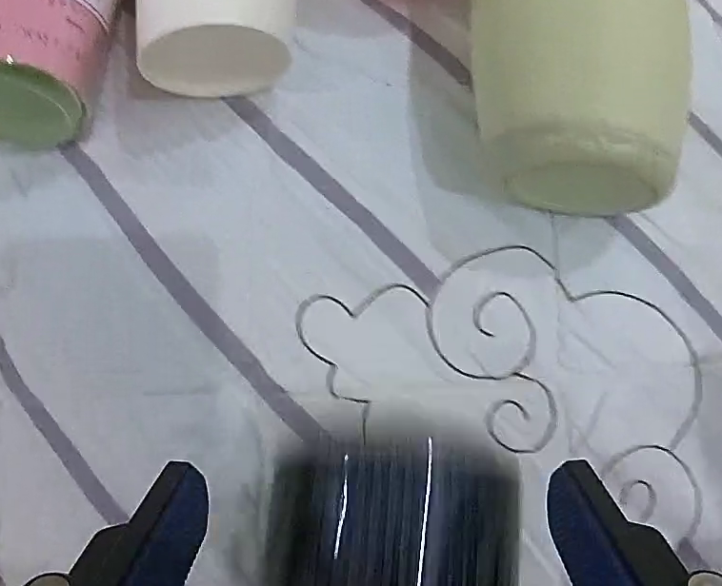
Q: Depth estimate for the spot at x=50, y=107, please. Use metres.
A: 0.174 m
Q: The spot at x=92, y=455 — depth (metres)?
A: 0.174 m
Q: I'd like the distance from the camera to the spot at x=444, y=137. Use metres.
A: 0.200 m
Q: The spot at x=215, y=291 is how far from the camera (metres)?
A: 0.188 m
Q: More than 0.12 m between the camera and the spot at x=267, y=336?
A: yes
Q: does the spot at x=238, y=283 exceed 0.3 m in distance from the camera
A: no
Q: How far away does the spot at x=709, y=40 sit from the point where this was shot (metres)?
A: 0.211 m
